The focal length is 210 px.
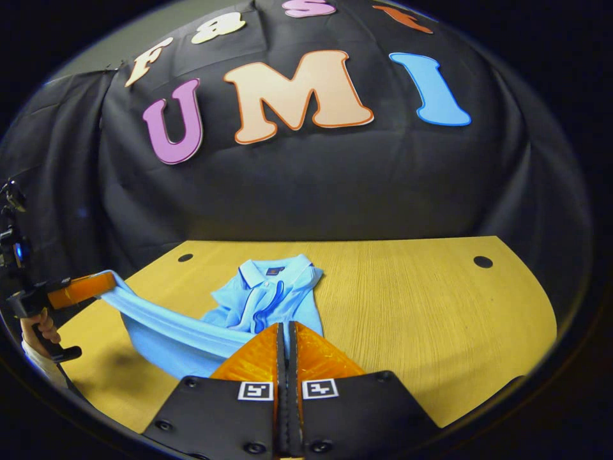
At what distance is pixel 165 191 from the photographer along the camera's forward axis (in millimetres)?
572

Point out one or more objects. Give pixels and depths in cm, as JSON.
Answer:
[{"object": "shirt", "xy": [303, 305], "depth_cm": 32.7}]

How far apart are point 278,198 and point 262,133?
20.4 cm

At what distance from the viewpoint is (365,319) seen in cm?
28.9

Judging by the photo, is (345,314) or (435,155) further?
(435,155)

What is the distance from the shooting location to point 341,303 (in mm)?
333

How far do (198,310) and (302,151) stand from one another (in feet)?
1.539

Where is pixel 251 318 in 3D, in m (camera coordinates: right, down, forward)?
(-0.079, 0.151, 0.274)

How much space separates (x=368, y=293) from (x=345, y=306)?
0.182 ft

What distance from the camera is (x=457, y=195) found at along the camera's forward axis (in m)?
0.443

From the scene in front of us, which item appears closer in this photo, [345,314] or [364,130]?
[345,314]

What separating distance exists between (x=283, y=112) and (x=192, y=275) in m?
0.528

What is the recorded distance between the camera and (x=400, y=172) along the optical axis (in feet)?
1.492

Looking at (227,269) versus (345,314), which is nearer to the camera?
(345,314)

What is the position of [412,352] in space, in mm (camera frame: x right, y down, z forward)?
(156, 189, 208)

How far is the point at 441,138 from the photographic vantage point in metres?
0.389

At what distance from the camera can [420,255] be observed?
44.0 cm

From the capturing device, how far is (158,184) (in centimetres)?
56.0
